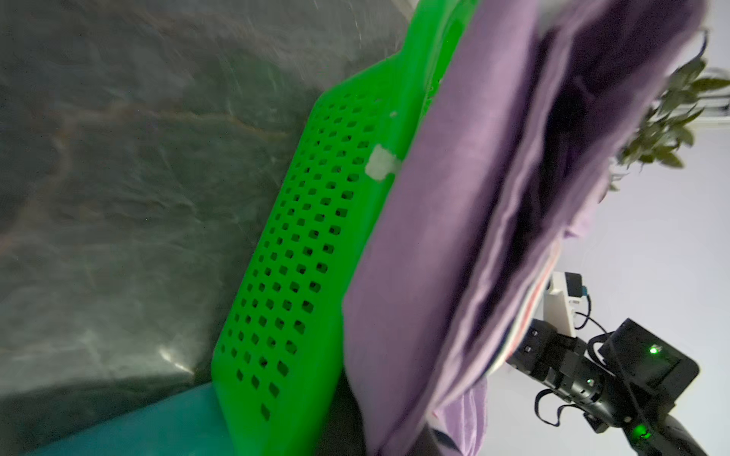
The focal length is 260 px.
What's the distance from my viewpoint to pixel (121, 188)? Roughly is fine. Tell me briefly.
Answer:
Approximately 0.10 meters.
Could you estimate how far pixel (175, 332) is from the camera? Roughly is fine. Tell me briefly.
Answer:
0.13 meters, roughly.
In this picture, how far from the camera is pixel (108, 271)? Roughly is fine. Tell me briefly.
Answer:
0.10 meters, roughly.
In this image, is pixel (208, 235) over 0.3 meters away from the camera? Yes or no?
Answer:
no
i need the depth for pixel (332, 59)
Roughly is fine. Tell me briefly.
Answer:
0.18 meters from the camera.
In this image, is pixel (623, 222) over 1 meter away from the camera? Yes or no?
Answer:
no
